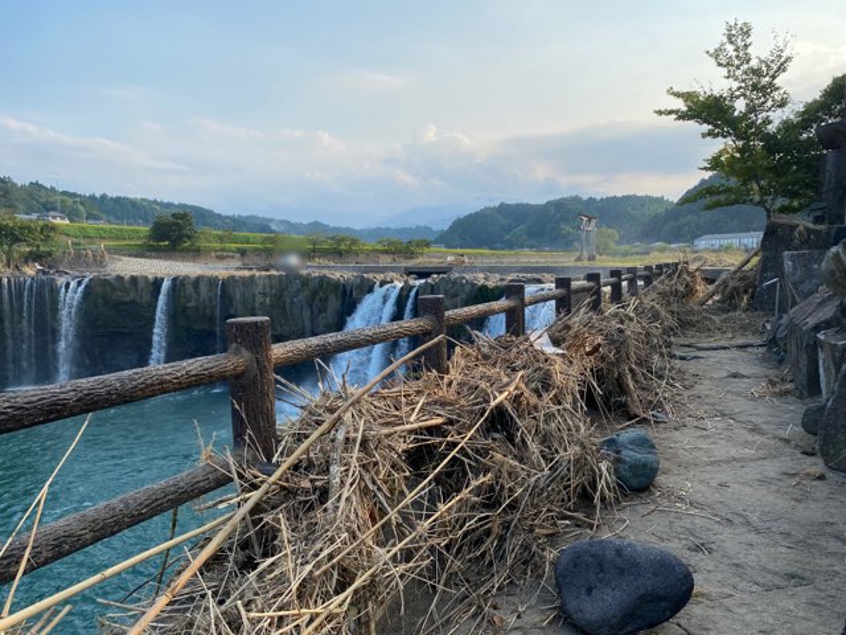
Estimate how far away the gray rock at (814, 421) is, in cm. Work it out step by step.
Endpoints: (820, 402), (811, 435)
True span ≈ 23.3 cm
Apparent span = sqrt((820 - 811)^2 + (435 - 402)^2) = 34 px
Focal length ≈ 600 px
Distance from the camera = focal length * true span / apparent span = 600 * 23.3 / 34 = 411.2 cm
